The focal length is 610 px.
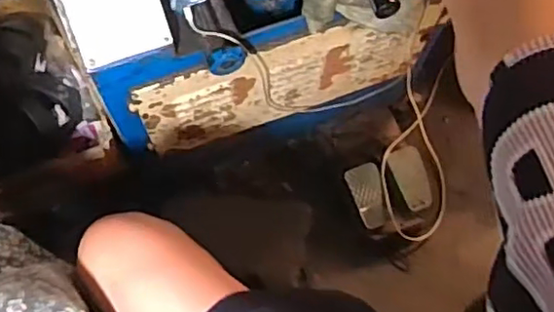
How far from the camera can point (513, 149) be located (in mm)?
281

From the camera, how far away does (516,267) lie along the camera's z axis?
0.257 metres

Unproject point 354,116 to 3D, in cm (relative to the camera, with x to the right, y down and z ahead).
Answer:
(18.7, -9.7, 148.1)

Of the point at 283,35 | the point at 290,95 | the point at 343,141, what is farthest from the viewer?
the point at 343,141

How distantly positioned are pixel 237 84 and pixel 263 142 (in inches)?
17.65

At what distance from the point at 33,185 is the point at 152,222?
1.732 feet

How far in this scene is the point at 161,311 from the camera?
0.611 meters

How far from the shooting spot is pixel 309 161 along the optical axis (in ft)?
4.770

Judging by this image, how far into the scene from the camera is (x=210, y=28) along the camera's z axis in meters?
0.924

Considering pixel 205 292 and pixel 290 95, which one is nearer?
pixel 205 292

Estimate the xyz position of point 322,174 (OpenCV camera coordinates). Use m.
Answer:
(0.105, 0.040, 1.431)

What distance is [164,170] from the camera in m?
1.536

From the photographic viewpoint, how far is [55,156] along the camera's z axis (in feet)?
3.731

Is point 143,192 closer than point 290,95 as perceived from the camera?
No

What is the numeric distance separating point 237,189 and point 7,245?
2.805 ft

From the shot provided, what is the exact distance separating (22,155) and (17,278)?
1.828ft

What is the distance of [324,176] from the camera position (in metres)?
1.427

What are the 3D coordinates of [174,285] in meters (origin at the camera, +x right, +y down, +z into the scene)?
(-0.103, 0.128, 0.623)

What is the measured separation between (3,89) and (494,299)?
1.034 meters

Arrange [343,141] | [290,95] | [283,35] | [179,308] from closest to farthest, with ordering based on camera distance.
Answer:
[179,308] → [283,35] → [290,95] → [343,141]

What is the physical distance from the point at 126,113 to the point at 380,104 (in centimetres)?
71.8

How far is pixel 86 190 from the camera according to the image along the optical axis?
1.145 m

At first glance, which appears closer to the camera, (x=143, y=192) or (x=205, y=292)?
(x=205, y=292)
